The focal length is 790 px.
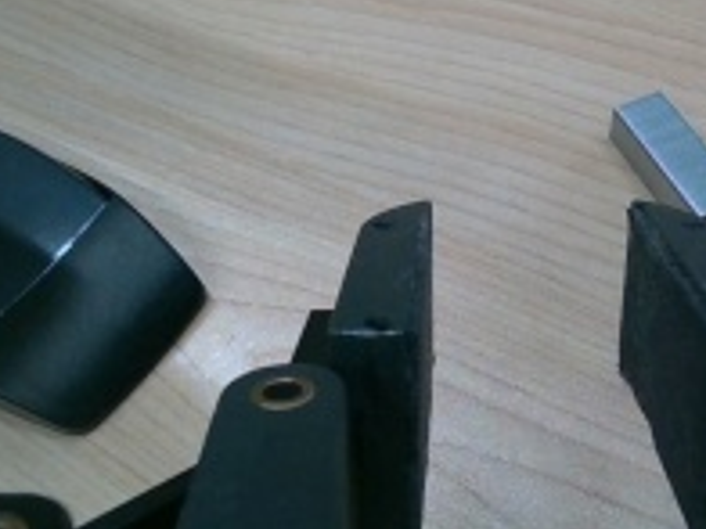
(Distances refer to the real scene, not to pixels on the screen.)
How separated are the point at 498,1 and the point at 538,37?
0.72 inches

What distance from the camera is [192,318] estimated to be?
0.172 metres

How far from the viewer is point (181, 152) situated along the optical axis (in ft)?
0.652

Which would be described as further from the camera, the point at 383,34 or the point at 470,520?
the point at 383,34

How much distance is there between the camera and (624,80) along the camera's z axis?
0.187 metres

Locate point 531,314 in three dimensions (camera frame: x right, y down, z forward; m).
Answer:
(0.037, 0.010, 0.158)

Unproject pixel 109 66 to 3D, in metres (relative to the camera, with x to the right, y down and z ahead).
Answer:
(-0.065, -0.054, 0.221)

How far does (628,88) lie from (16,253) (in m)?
0.143

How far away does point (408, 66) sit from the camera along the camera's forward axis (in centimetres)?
20.2

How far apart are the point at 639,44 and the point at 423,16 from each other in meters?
0.059

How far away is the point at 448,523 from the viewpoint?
0.140 meters

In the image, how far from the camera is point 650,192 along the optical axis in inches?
6.61

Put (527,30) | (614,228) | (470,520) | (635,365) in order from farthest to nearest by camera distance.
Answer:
(527,30)
(614,228)
(470,520)
(635,365)

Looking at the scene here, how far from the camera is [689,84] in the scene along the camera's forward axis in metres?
0.183

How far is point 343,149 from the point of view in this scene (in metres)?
0.190

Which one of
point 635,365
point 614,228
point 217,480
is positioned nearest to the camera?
point 217,480

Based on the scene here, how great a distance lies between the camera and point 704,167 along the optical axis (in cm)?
15.7

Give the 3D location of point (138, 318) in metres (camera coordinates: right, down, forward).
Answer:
(-0.042, 0.010, 0.166)

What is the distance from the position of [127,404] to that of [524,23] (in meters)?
0.135

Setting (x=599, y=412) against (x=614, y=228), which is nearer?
(x=599, y=412)

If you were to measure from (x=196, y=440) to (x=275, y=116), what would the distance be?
8.3cm

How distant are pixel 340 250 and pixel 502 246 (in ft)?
0.117
